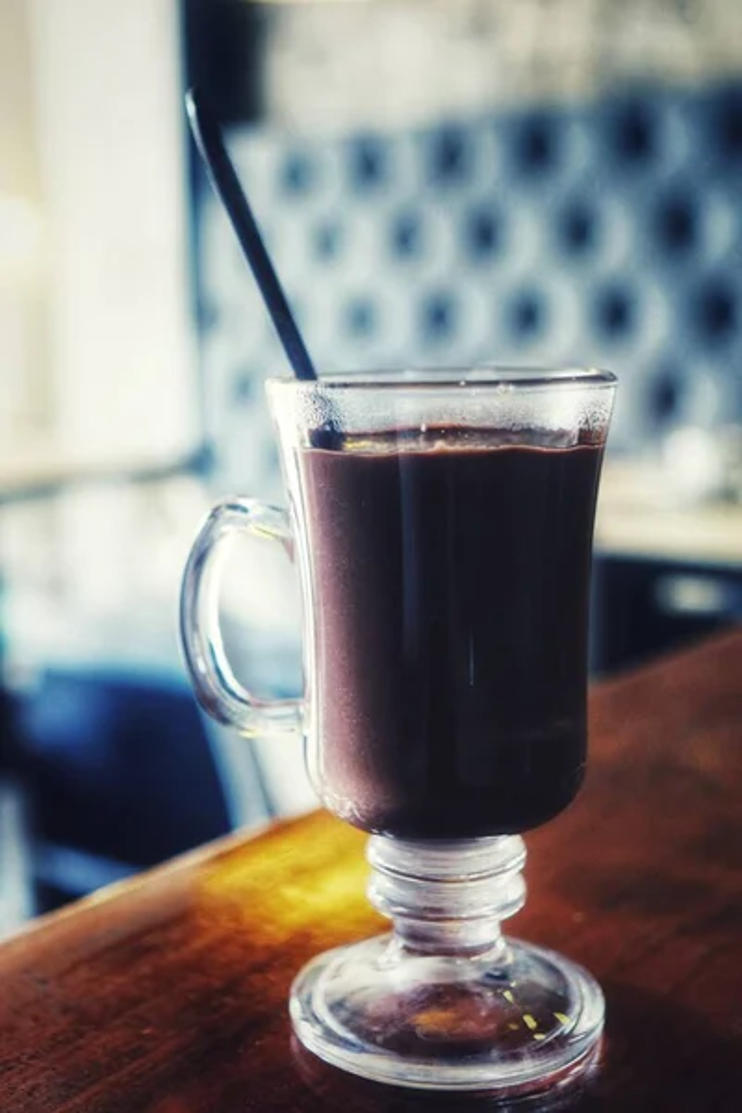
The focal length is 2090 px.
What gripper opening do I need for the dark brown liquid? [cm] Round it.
about 6 cm

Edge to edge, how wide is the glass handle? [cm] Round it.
about 3 cm

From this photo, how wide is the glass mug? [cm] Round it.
about 8 cm

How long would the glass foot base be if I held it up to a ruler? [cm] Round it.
about 6 cm

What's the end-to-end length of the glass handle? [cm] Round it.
about 5 cm

